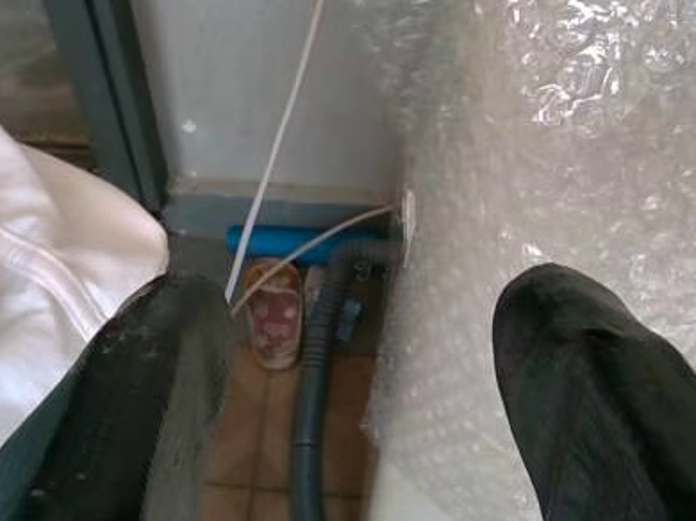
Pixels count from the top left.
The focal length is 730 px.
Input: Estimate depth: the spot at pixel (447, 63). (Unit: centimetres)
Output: It's about 21.1 cm away.
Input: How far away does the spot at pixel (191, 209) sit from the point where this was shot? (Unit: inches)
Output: The camera is 38.5 in from the spot at pixel (191, 209).
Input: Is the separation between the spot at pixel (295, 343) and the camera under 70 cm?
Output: Nope.
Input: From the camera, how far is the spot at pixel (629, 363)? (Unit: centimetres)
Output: The spot at pixel (629, 363) sits about 7.3 cm away.
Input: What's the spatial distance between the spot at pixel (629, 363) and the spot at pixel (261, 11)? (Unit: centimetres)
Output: Somewhere around 80.0 cm.
